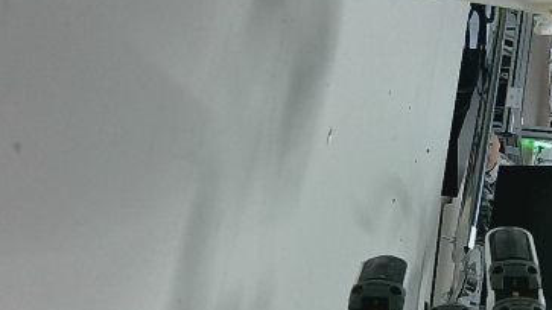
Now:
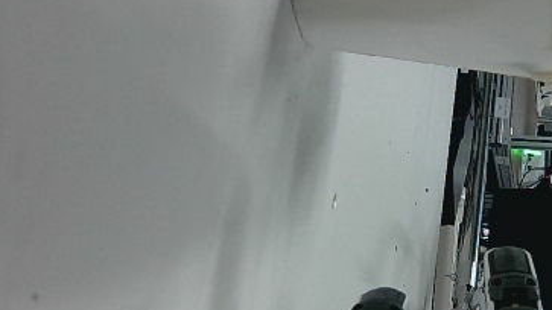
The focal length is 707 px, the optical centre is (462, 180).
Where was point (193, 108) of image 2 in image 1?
[186, 3]
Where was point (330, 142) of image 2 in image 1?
[328, 76]
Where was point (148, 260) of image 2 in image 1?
[134, 141]
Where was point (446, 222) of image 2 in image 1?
[447, 193]
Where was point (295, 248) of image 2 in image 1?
[288, 172]
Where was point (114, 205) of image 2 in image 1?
[102, 77]
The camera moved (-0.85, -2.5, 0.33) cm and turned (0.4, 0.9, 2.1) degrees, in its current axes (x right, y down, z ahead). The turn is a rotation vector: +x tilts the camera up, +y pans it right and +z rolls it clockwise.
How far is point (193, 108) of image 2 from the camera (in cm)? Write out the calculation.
In image 1: (186, 3)
Lens distortion: small
Corrected for the turn = (186, 3) rotated by (-0.4, -0.9, -2.1) degrees = (167, 18)
Shift in y = 18 − 108 = -90 px
Pixels from centre = 18 − 180 = -162 px
Depth = (focal length × move down − pixels from centre × move ahead) ÷ shift = (707 × (-2.5) − (-162) × 0.33) ÷ (-90) = (-1767.5 − (-53.46)) ÷ (-90) = -1714.04 ÷ (-90) = 19.0 cm
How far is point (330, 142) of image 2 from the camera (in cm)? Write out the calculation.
In image 1: (328, 76)
Lens distortion: small
Corrected for the turn = (328, 76) rotated by (-0.4, -0.9, -2.1) degrees = (313, 86)
Shift in y = 86 − 142 = -56 px
Pixels from centre = 86 − 180 = -94 px
Depth = (focal length × move down − pixels from centre × move ahead) ÷ shift = (707 × (-2.5) − (-94) × 0.33) ÷ (-56) = (-1767.5 − (-31.02)) ÷ (-56) = -1736.48 ÷ (-56) = 31.0 cm
